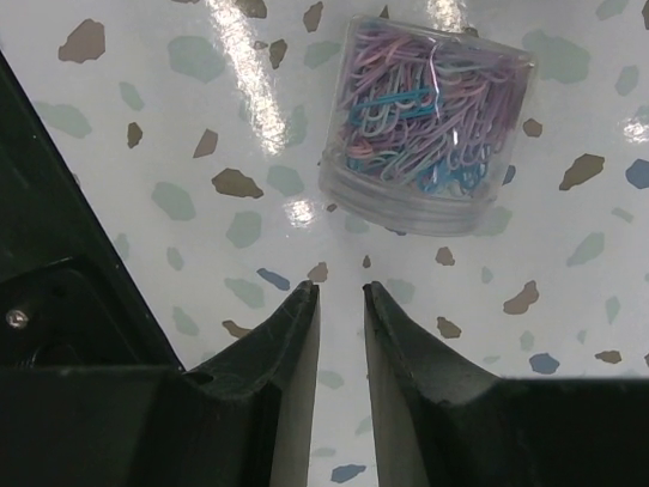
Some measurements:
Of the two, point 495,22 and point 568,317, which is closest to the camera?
point 495,22
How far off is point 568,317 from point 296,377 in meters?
0.181
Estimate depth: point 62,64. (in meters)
0.176
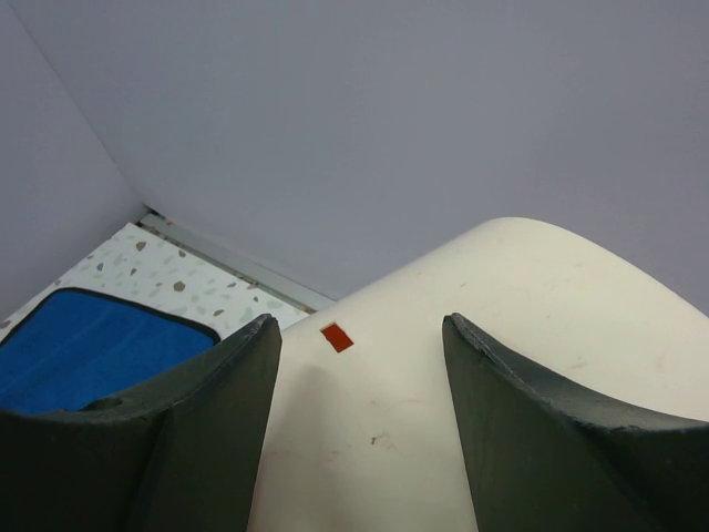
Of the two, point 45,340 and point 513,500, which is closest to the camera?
point 513,500
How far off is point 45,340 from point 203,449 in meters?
0.550
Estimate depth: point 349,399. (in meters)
0.132
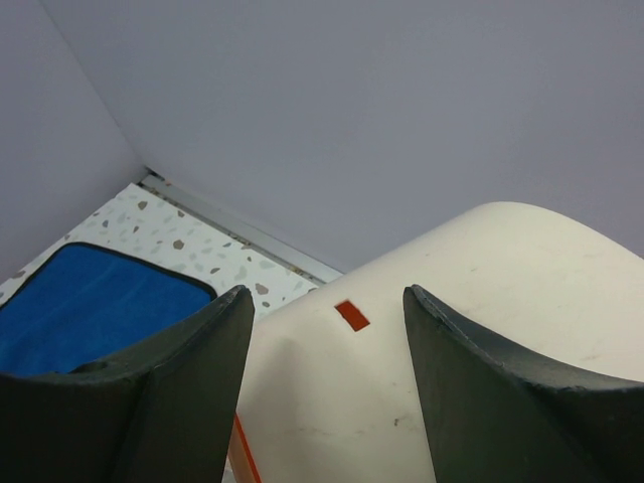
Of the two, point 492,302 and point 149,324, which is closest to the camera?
point 492,302
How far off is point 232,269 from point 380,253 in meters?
0.193
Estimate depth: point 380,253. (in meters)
0.418
